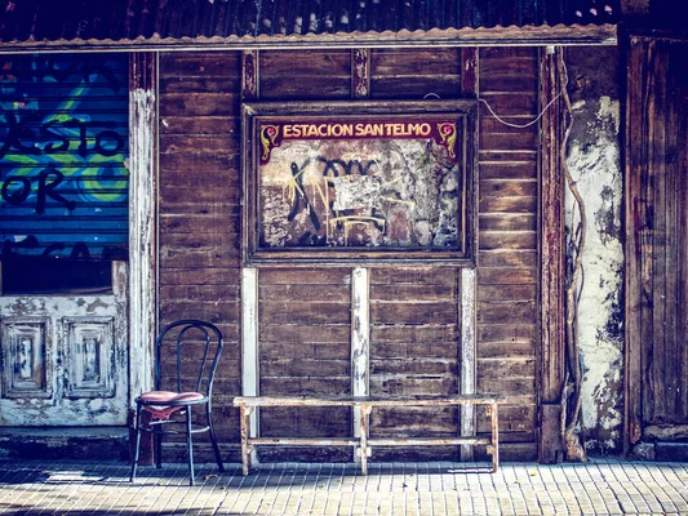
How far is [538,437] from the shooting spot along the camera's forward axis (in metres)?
7.19

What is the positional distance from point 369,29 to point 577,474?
11.9 feet

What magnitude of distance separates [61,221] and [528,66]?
155 inches

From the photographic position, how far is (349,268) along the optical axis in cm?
721

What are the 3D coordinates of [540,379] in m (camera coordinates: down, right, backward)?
(0.96, 1.55, -7.18)

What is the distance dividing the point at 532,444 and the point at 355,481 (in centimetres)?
151

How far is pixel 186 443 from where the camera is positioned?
7.29 metres

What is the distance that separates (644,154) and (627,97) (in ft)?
1.53

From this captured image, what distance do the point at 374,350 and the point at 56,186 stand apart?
9.47 ft

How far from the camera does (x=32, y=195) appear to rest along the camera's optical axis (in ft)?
24.2

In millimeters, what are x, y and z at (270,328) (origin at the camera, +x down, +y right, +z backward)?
(560, -585, -7247)

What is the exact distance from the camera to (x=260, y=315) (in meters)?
7.26

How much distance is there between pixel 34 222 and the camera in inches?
290

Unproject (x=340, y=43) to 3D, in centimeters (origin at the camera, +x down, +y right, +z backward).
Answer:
(-153, -3, -649)

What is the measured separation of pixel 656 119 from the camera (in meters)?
7.20

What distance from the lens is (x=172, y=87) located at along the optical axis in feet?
23.7

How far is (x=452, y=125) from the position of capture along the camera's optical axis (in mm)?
7162

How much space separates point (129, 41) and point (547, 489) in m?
4.37
